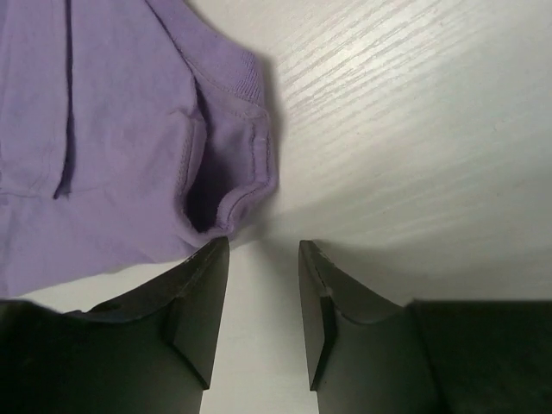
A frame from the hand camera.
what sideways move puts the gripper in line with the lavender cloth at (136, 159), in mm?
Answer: 68mm left
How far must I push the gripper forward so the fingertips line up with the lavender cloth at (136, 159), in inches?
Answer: 2.0in
